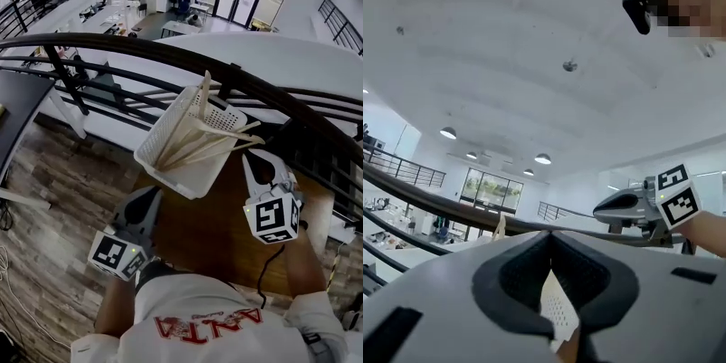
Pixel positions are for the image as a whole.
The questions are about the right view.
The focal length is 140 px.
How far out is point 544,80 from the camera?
102.00 inches

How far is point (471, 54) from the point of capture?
6.791 feet

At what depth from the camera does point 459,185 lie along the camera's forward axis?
6.265 meters

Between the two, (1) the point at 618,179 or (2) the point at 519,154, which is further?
(2) the point at 519,154

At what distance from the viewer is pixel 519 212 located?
6.699 metres

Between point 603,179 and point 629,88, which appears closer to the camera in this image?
point 629,88

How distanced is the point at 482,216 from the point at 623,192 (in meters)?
0.524

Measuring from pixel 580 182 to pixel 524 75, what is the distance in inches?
139.60

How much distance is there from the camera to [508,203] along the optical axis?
6.688 m

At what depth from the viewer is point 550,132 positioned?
4703 millimetres

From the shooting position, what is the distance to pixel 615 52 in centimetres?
155.0

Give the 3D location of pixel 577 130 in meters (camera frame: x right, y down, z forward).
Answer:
(1.085, -1.676, 4.259)

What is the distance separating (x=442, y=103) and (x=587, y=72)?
489.8 centimetres

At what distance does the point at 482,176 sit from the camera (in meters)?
6.525

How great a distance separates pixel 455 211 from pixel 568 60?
2931 mm

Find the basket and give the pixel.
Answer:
[557, 306]

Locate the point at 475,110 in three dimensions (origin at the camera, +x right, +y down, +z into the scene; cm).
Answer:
(-246.9, -244.9, 410.4)

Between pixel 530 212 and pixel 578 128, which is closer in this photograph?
pixel 578 128
